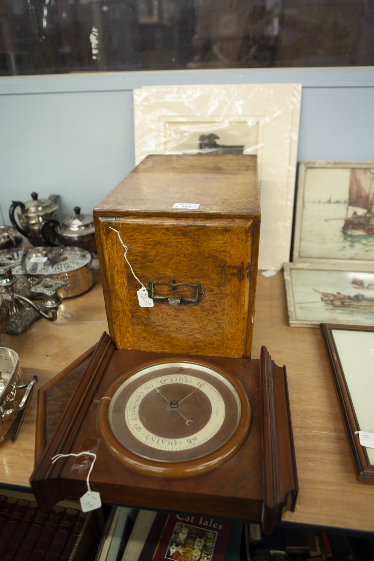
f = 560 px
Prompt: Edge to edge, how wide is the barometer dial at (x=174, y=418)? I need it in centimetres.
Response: 18.9 centimetres

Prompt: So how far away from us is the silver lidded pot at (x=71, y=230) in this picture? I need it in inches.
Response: 41.1 inches

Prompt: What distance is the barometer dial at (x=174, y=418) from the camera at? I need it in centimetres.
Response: 69.6 centimetres

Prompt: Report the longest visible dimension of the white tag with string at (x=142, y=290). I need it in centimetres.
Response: 12.0 centimetres

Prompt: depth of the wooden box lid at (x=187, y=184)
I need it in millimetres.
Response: 800 millimetres

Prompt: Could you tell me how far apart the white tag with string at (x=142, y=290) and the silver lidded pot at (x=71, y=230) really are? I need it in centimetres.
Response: 35.0 centimetres

